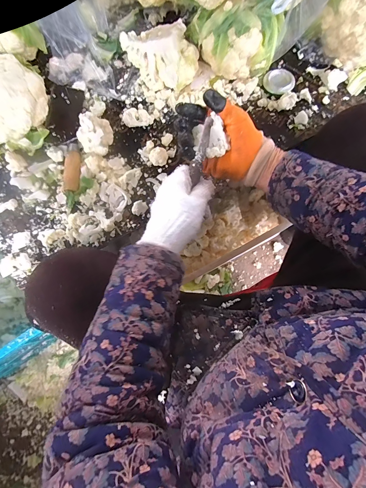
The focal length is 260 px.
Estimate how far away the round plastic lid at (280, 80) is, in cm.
55.3
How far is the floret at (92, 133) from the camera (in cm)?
51.1
